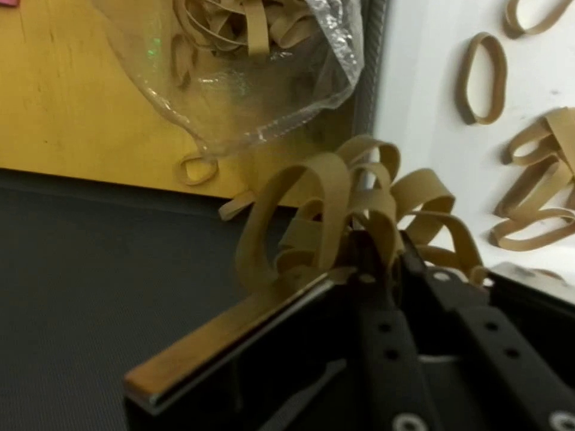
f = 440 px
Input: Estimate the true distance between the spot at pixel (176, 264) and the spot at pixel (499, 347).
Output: 42.2 cm
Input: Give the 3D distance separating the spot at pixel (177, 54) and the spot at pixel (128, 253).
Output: roughly 21.7 cm
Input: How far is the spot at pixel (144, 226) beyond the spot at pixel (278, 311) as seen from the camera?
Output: Just about 41.0 cm.
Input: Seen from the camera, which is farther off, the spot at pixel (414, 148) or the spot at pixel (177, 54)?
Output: That would be the spot at pixel (177, 54).
